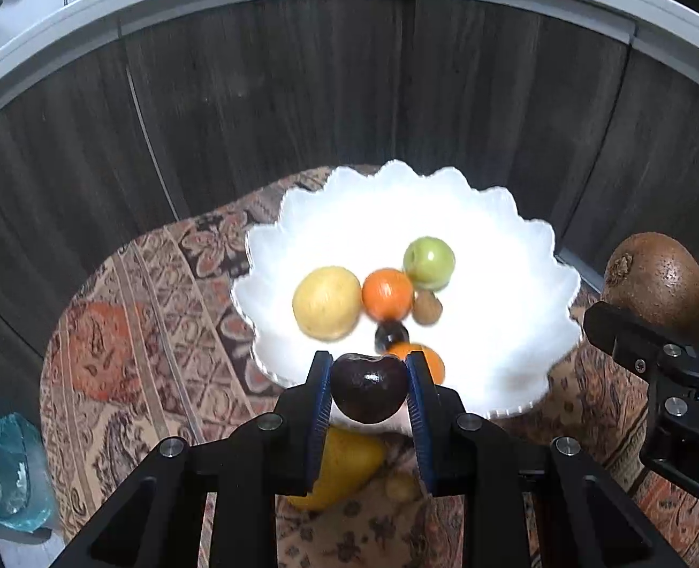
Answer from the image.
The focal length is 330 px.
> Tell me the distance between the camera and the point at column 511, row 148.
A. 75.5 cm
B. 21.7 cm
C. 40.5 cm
C
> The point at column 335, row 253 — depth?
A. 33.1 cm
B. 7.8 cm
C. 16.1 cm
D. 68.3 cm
A
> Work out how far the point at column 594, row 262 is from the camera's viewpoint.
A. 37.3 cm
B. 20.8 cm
A
